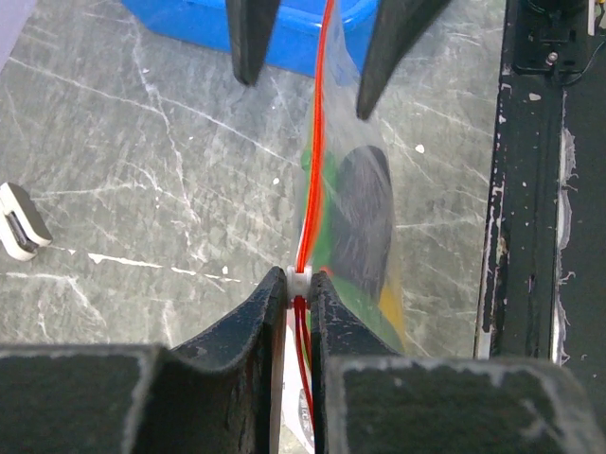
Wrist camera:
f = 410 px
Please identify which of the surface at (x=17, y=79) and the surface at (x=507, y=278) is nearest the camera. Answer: That would be the surface at (x=507, y=278).
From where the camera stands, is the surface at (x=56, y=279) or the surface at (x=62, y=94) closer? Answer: The surface at (x=56, y=279).
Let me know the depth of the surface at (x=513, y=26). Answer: 17.7 in or so.
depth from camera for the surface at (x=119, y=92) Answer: Roughly 22.0 in.
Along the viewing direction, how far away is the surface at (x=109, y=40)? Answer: 23.6 in or so.
